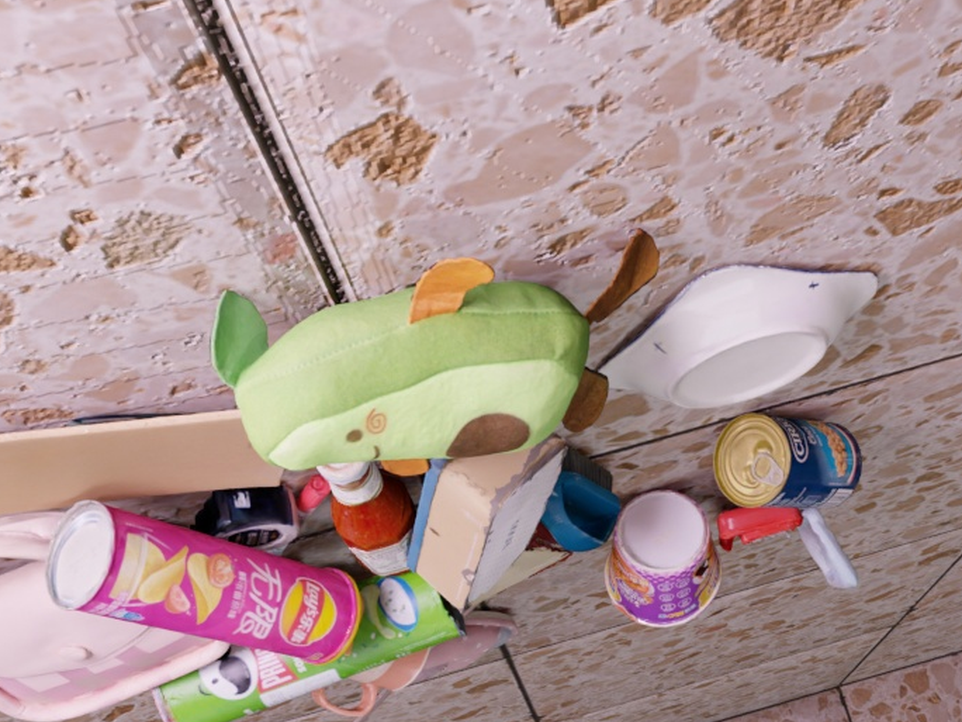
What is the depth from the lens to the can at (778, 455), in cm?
106.5
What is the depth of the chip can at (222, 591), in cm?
86.3
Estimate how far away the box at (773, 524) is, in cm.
120.6
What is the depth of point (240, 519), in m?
0.889
